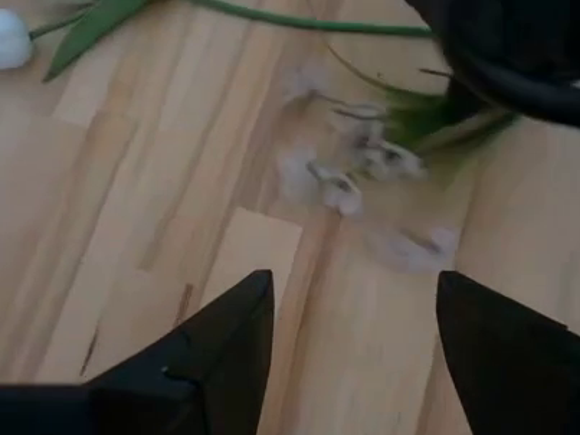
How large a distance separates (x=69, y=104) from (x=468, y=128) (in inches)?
9.64

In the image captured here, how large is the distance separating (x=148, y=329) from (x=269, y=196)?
10.0 cm

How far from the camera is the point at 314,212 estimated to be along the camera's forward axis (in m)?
0.276

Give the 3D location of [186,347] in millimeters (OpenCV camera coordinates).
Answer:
(-15, 19, 70)

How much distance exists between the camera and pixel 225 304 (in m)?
0.087

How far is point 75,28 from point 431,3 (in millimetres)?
217

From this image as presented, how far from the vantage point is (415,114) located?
0.291m

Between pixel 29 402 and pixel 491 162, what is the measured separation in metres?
0.295

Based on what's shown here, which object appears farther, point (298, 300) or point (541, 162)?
point (541, 162)

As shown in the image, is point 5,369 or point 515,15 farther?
point 5,369

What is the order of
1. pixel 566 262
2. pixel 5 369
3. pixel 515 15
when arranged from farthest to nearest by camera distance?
pixel 566 262 → pixel 5 369 → pixel 515 15

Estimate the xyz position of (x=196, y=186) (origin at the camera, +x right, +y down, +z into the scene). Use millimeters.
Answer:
(-54, -18, 277)

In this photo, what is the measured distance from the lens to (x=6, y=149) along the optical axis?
277 millimetres

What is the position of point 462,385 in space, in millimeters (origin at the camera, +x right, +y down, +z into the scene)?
(35, 34, 91)

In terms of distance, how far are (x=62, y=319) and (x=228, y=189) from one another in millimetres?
114

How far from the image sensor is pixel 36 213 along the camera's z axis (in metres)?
0.270

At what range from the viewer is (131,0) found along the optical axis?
0.939ft

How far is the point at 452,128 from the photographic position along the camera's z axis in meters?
0.290

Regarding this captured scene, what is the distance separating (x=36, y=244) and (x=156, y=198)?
6.9 cm

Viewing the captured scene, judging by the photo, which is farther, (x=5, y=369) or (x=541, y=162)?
(x=541, y=162)

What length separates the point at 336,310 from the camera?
265 mm

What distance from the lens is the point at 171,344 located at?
0.071 metres

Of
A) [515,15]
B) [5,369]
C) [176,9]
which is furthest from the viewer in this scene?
[176,9]
